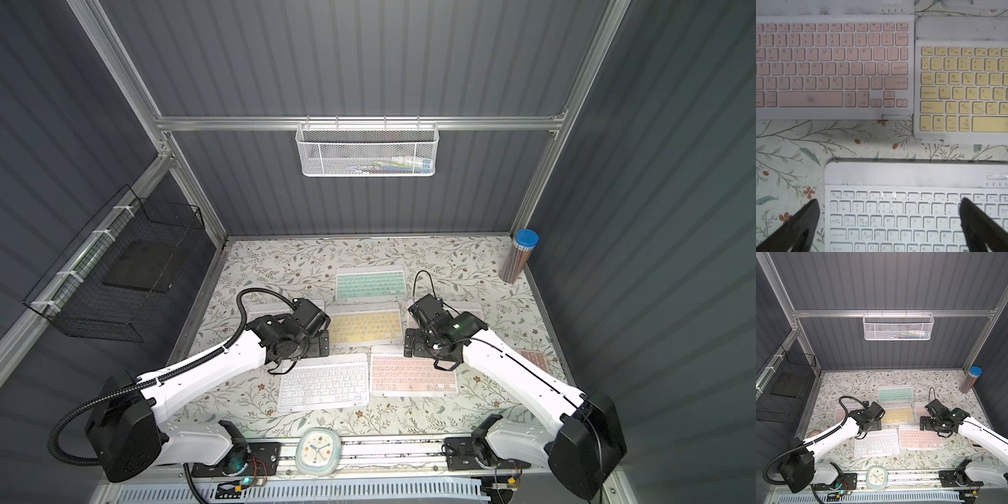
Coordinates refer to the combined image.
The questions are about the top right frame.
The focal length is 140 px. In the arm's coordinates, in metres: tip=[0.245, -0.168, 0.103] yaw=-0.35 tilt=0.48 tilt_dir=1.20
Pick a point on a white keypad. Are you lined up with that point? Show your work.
White keypad: at (921, 218)
Spot straight below the gripper: (887, 167)
Gap right in the picture ≈ 0.043 m
Gap up in the picture ≈ -0.063 m
Picture right, in the arm's axes = (cos(yaw), sin(yaw)) = (cos(-0.35), sin(-0.35)) = (0.939, -0.343)
Picture up, in the arm's axes = (-sin(yaw), cos(yaw)) = (0.343, 0.939)
Move = gap right × picture right + gap up × picture up = 0.043 × (0.939, -0.343) + (-0.063) × (0.343, 0.939) = (0.019, -0.074) m
Target = tip + move = (0.245, -0.168) + (0.019, -0.074) = (0.264, -0.242) m
Length of the move = √(0.019² + (-0.074)²) = 0.076 m
Lined up (within 0.02 m)? 0.076 ≥ 0.02, so no
